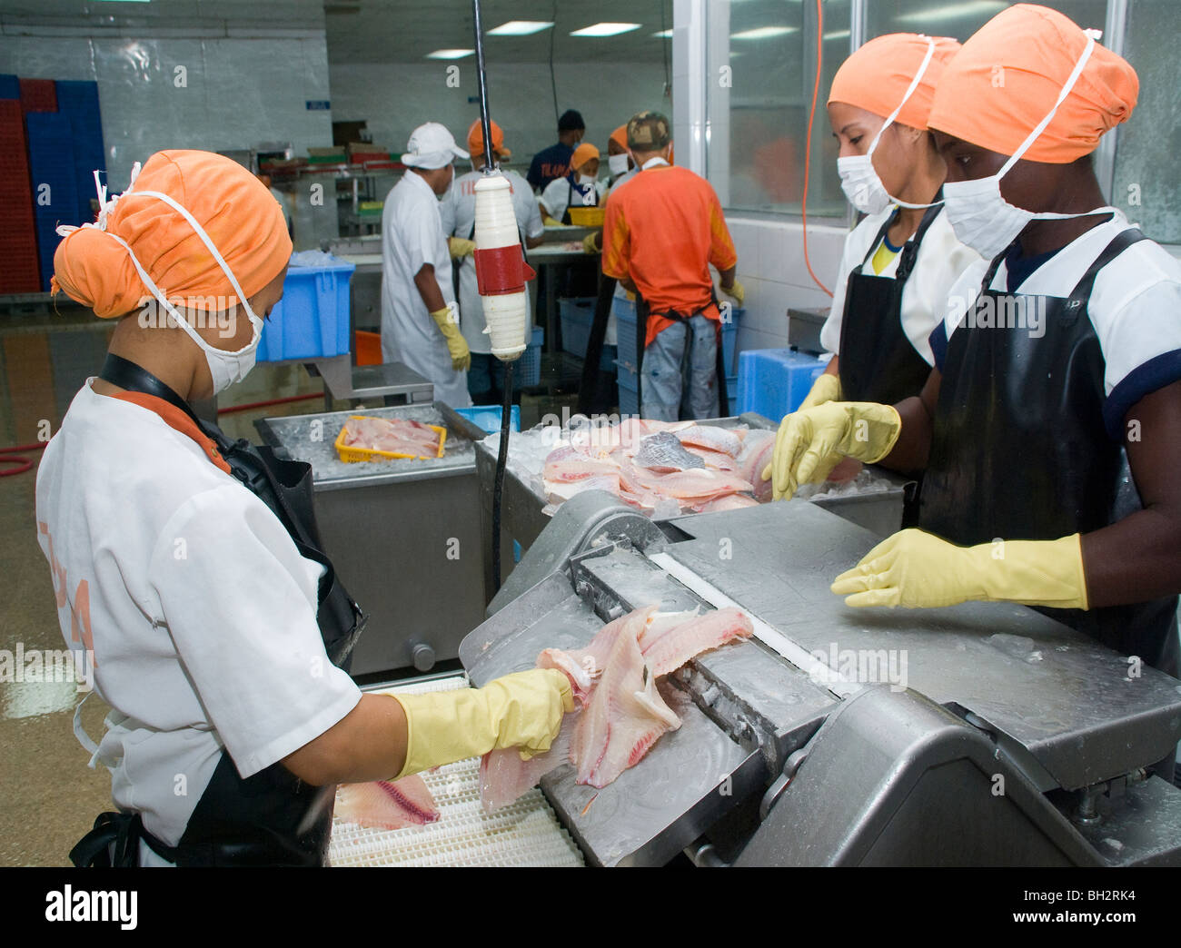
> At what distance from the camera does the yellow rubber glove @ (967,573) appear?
5.3 ft
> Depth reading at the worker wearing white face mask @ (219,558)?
4.6 ft
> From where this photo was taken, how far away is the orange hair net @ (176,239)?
5.0 ft
